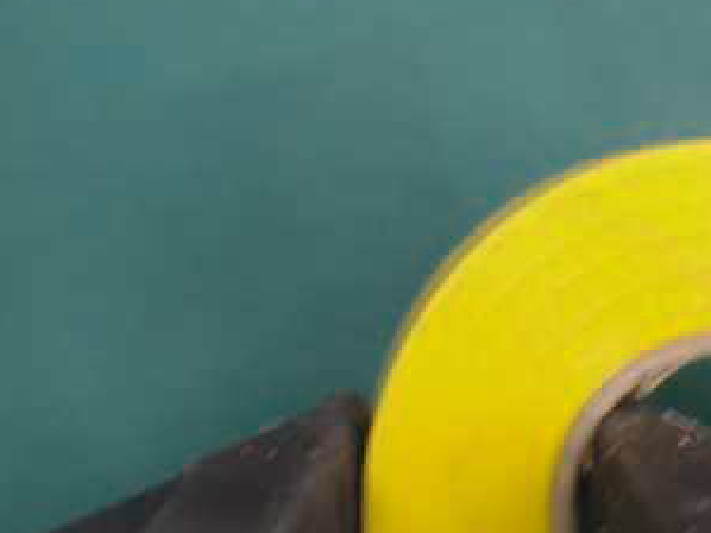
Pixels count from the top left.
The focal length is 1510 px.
> How far does the camera sit from the point at (129,472)? Answer in centimeters. Roughly is fine.
19 cm
> How far does the camera sit from the point at (267,53)? Answer in centimeters. Roughly is fine.
19 cm
> How far does the camera sit from the point at (709,86)? Answer in centimeters. Roughly is fine.
19 cm
> How far does the camera sit from the point at (640,24)? Answer in centimeters. Roughly is fine.
19 cm
> How far does the camera sit from the point at (43,431)? Answer in centimeters. Roughly is fine.
19 cm
> How far does the camera sit from the point at (67,146)? Answer in centimeters. Roughly is fine.
19 cm
> I'm checking: the point at (431,350) further than 6 cm from the camera? True or false?
True
> Give me the direct distance from the point at (43,431) to the point at (640,24). Answer in centimeters. Roughly is fine.
9 cm
